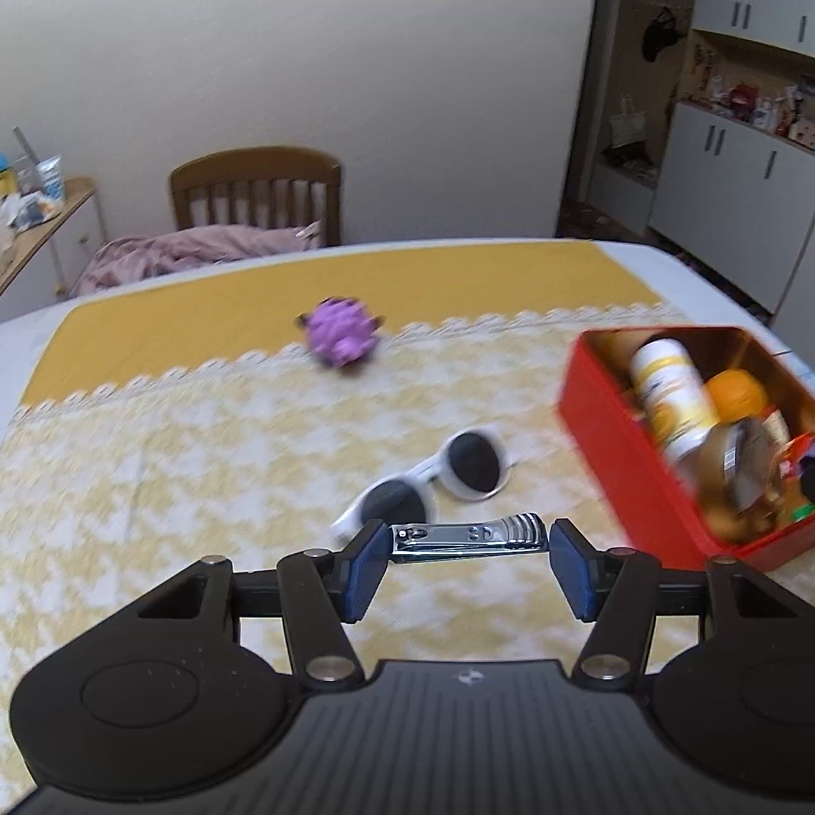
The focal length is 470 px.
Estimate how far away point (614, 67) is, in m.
2.29
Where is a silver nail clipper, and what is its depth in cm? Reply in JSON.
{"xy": [469, 541], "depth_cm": 15.3}
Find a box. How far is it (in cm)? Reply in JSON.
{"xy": [617, 439], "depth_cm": 26.3}
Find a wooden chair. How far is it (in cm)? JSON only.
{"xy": [254, 194], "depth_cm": 92.7}
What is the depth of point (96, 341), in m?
0.35
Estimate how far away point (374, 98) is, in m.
0.92
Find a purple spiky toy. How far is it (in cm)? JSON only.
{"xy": [341, 335], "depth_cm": 33.0}
